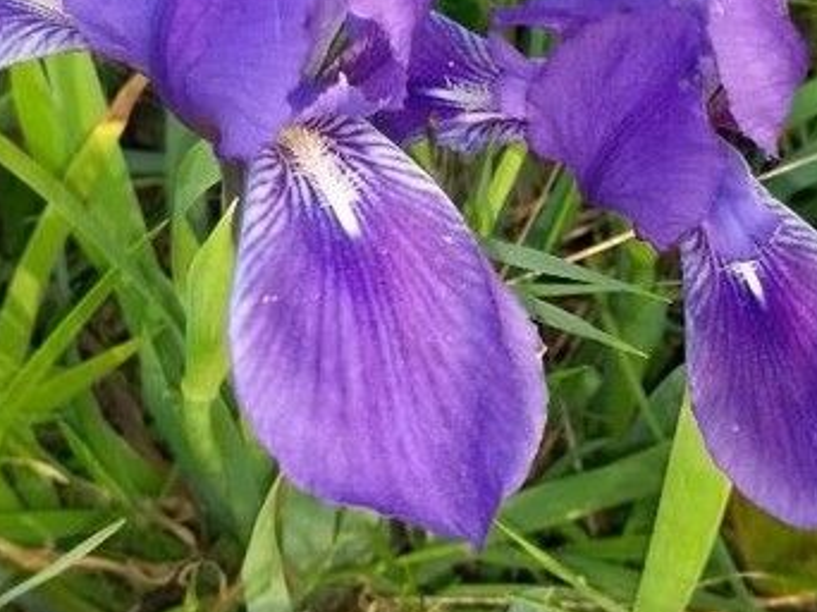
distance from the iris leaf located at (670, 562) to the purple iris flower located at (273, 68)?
8 centimeters
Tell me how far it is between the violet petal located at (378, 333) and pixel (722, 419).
5 centimeters
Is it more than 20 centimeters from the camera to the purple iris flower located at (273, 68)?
Yep
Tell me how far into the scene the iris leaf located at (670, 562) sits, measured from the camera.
34 centimeters
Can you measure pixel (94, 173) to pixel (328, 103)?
6 centimeters
